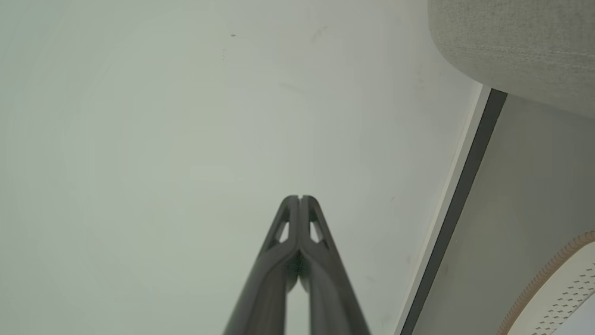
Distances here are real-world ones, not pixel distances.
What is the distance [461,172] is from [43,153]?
0.976 metres

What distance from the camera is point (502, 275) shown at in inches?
23.94

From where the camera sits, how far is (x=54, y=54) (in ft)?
1.921

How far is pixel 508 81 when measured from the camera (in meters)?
0.271

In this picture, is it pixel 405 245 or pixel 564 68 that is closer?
pixel 564 68

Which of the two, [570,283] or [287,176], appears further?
[287,176]

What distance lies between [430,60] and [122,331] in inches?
44.70

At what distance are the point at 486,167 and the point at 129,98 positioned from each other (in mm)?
829

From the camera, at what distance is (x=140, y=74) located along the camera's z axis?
605mm

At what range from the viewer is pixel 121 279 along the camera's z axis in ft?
2.631

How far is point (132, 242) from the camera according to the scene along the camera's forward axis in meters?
0.757

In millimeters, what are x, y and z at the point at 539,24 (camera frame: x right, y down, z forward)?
(163, -97, 192)

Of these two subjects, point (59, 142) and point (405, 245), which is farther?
point (405, 245)

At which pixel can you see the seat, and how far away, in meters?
(566, 37), 0.174 meters

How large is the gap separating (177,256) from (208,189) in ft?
0.753

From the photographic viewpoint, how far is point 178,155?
0.672 metres

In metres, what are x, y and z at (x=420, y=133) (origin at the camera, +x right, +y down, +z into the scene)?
(0.274, -0.077, 0.655)

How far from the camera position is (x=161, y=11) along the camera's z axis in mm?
562
